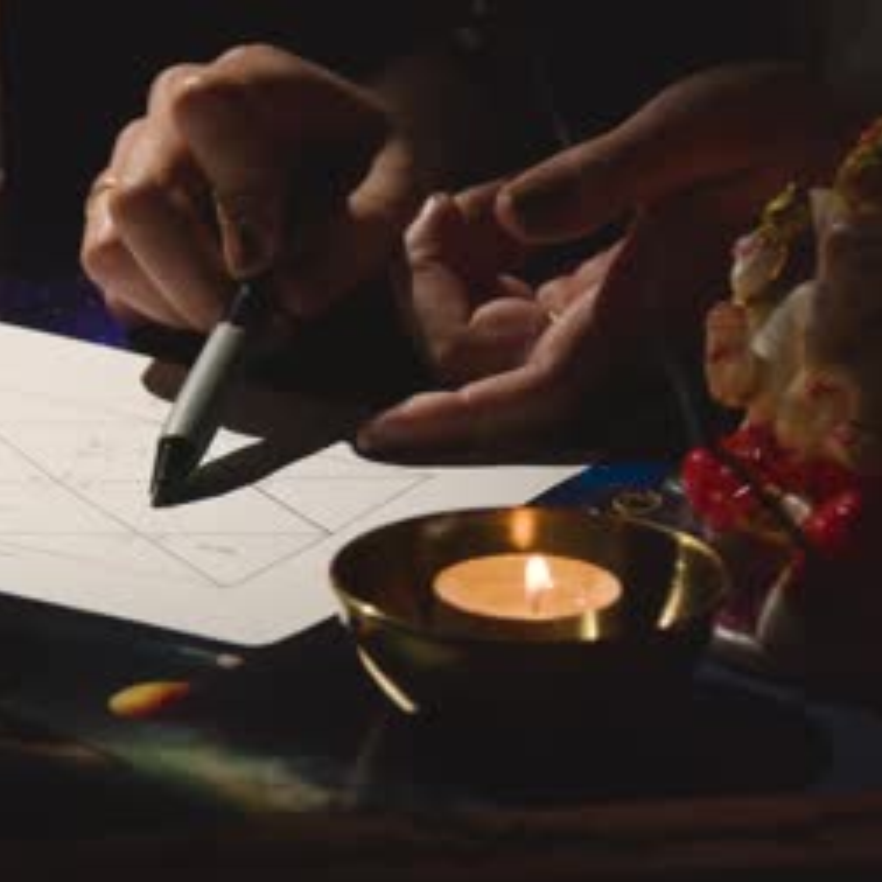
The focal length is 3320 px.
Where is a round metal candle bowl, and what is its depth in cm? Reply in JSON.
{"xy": [530, 649], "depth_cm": 67.0}
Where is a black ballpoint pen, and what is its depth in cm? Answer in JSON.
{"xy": [208, 390], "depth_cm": 87.7}
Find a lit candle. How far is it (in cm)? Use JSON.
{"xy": [526, 586], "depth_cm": 71.5}
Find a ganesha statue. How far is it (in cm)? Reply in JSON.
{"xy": [852, 400], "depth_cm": 71.2}
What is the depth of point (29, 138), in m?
1.215
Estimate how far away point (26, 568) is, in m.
0.805
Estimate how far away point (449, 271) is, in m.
0.952
